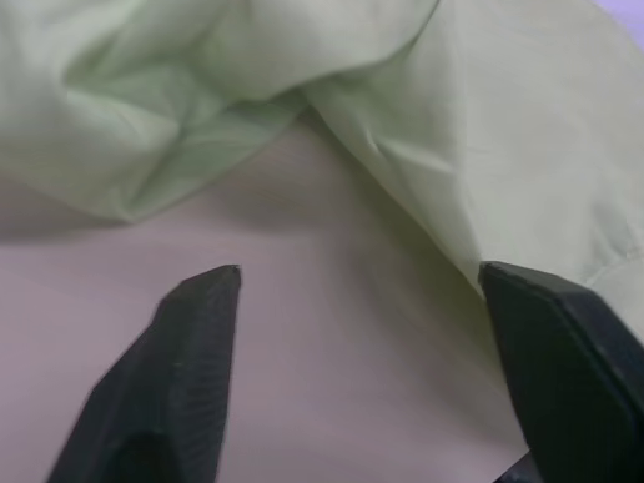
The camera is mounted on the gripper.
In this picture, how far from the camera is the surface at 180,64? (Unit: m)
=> The camera is 0.116 m from the surface at 180,64.
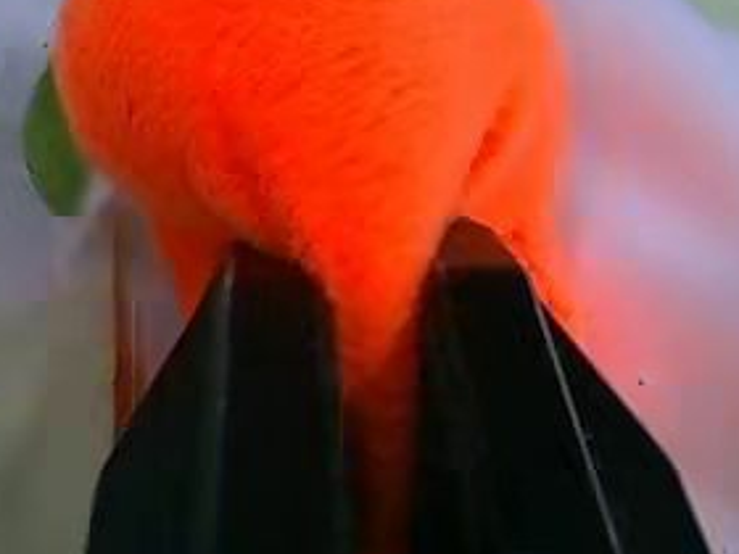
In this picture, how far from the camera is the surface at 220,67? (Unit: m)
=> The camera is 0.084 m from the surface at 220,67.
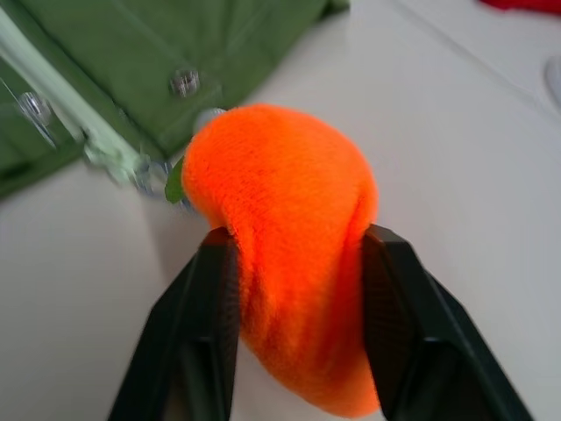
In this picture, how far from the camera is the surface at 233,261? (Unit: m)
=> The camera is 0.076 m from the surface at 233,261.
